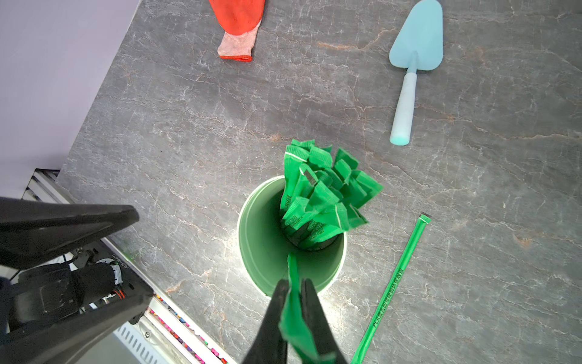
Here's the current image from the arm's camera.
Tell me how far into the scene the point at (346, 274) sits, measured from the camera. Round it.
32 cm
The point at (503, 213) or the point at (113, 92), which one's closer?
the point at (503, 213)
Depth estimate for the point at (462, 55), please. Round it.
30 cm
Guess how far the point at (530, 144) is from the lens. Round it.
28 cm
The point at (453, 22) and the point at (169, 272): which of them is farther from the lens?
the point at (169, 272)
distance the point at (453, 22) and the point at (503, 213)
Round it.
27 cm
Please give distance of the point at (346, 274) from the point at (169, 272). Round it.
33 cm
